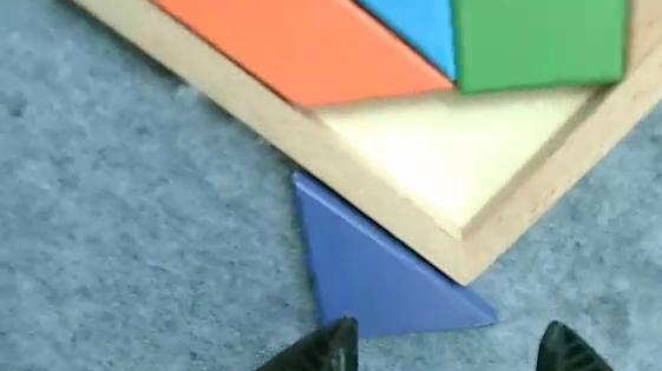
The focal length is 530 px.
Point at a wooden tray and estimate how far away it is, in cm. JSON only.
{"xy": [457, 172], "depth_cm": 13.1}
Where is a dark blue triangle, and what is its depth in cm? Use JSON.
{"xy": [371, 280], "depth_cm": 14.2}
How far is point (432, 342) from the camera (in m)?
0.155
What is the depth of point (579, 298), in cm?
14.7
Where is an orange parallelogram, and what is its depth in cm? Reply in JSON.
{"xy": [263, 7], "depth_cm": 11.2}
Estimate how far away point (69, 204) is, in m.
0.140
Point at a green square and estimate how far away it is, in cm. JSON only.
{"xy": [538, 15], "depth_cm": 10.9}
